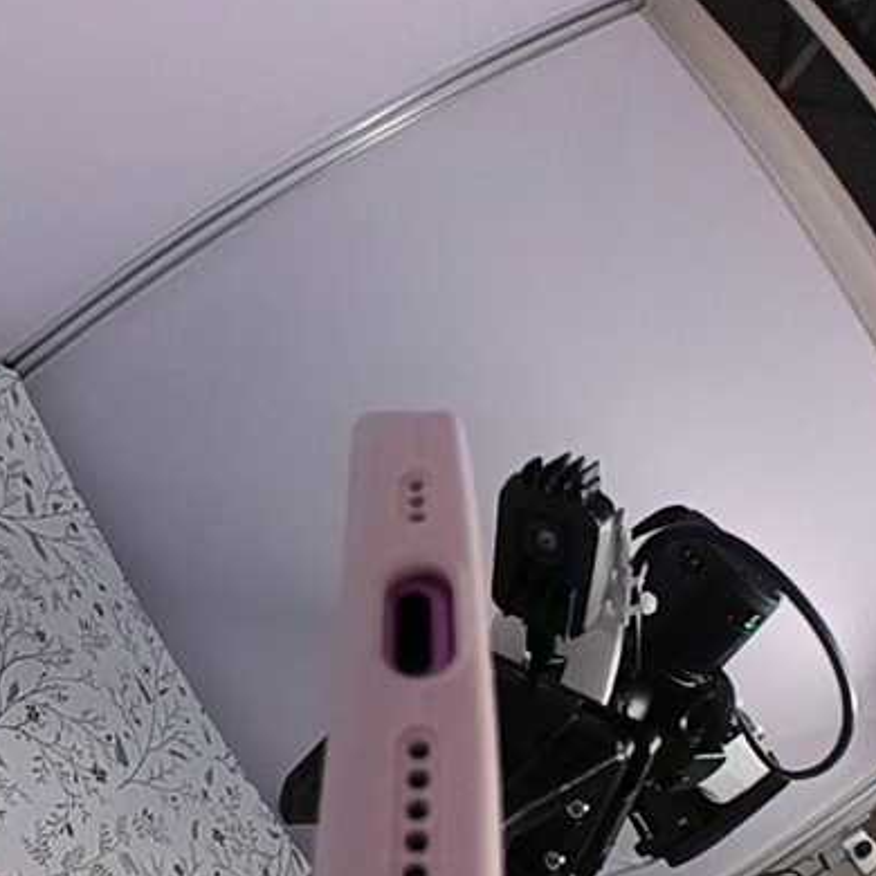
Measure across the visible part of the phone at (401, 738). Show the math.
Actual size ≈ 1.4 cm
Endpoints: (328, 737), (494, 741)
Apparent size = √((494 - 328)² + (741 - 737)²) = 166 px
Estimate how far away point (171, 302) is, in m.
0.872
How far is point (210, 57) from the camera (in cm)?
58.9
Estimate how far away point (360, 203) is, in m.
0.863
